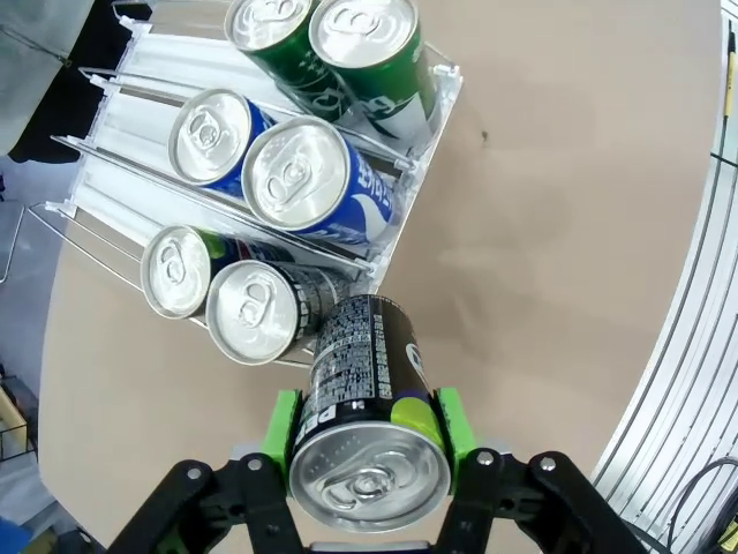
Based on this photo, what's the distance between the spot at [584, 322] and the spot at [424, 480] (cm)? Answer: 22.0 centimetres
Based on this photo, what's the distance between the spot at [330, 458] and the spot at [23, 388] (cm)? Answer: 243.9 centimetres
Based on this photo, what's the distance between the spot at [623, 327] and the spot at [263, 104] (cm)? Answer: 34.3 centimetres
What's the camera depth reading for the spot at [584, 322] (cm)? Answer: 28.0 centimetres
What's the camera depth reading for the spot at [263, 104] (cm)? Answer: 32.7 centimetres
